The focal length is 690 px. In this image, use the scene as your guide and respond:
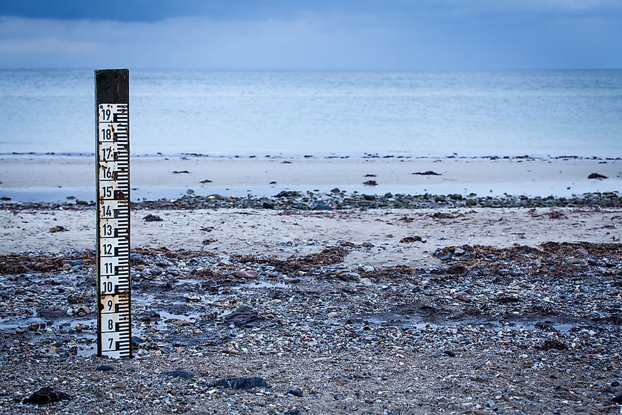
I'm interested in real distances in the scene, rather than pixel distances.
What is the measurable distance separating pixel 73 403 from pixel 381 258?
552cm

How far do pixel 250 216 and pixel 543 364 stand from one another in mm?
7296

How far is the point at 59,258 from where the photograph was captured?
29.8ft

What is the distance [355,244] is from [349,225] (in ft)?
5.14

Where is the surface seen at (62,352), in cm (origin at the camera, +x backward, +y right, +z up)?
(-588, -212, -124)

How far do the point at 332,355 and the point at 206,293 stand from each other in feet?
7.69

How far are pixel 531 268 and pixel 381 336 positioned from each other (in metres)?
3.34

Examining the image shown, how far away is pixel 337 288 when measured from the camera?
8.02 meters

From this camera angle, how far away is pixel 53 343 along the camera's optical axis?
20.0ft

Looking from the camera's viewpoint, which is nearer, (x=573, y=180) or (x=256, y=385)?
(x=256, y=385)

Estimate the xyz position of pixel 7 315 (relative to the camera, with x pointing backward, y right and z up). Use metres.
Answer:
(-6.88, -3.04, -1.08)

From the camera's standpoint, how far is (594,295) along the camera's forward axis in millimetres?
7738

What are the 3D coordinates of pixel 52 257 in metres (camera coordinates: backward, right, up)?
(-9.38, -3.52, -0.68)

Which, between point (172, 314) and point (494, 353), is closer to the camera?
point (494, 353)

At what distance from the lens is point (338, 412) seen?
4.77 metres

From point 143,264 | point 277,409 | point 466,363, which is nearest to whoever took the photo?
point 277,409

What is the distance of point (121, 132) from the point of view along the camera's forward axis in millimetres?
5383

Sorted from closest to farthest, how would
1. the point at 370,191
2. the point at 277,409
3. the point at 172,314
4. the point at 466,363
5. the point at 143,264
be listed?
the point at 277,409 < the point at 466,363 < the point at 172,314 < the point at 143,264 < the point at 370,191

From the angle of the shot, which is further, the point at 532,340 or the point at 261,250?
the point at 261,250

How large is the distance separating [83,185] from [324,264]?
1167 centimetres

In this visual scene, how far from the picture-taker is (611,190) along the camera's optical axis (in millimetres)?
19047

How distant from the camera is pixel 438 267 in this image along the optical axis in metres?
9.15

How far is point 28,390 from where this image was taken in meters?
4.96
